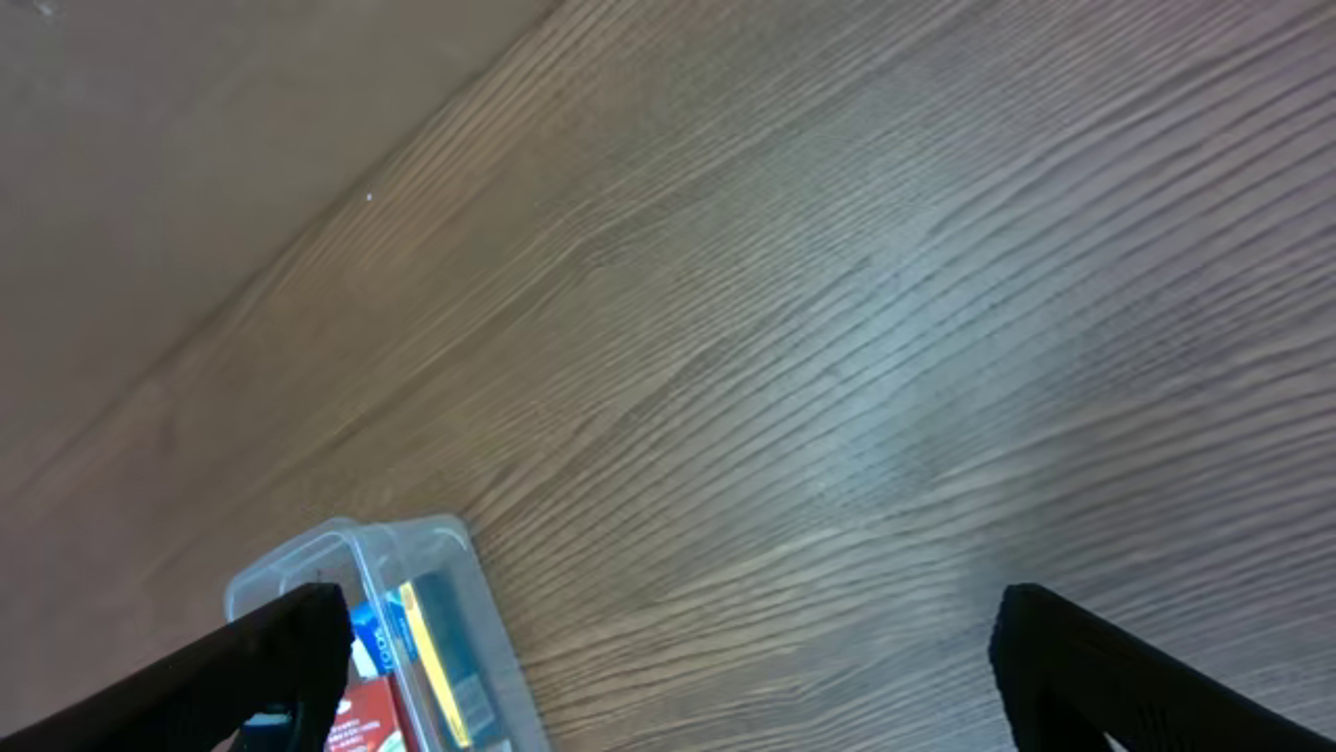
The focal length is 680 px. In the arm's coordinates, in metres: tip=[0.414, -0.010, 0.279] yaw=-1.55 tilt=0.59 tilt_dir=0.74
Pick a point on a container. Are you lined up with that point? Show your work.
Container: at (364, 556)
Spot straight below the gripper: (883, 444)
Offset right in the picture ≈ -0.267 m
Offset up in the picture ≈ -0.066 m
Picture right, in the arm's axes = (cos(yaw), sin(yaw)) = (cos(-1.55), sin(-1.55)) = (0.021, -1.000)
Picture up, in the arm's axes = (-sin(yaw), cos(yaw)) = (1.000, 0.021)
Move = offset right × picture right + offset up × picture up = -0.267 × (0.021, -1.000) + (-0.066) × (1.000, 0.021) = (-0.072, 0.266) m
New position = tip + move = (0.414, -0.010) + (-0.072, 0.266) = (0.342, 0.256) m
Length of the move = √((-0.072)² + 0.266²) = 0.276 m
Lined up (within 0.02 m)? 0.276 ≥ 0.02, so no
